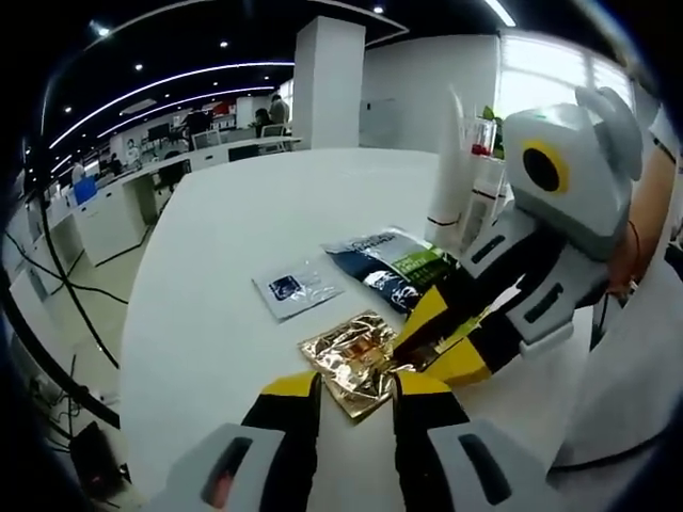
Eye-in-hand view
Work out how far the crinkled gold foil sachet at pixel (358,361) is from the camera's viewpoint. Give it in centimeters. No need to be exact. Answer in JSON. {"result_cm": 13}
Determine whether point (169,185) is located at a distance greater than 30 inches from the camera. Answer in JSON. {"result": true}
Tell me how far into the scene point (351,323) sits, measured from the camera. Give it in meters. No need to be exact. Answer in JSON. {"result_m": 0.16}
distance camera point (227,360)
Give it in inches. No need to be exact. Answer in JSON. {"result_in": 5}
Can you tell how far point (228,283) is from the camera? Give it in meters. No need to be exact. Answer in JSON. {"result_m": 0.18}
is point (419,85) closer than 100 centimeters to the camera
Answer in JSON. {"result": false}
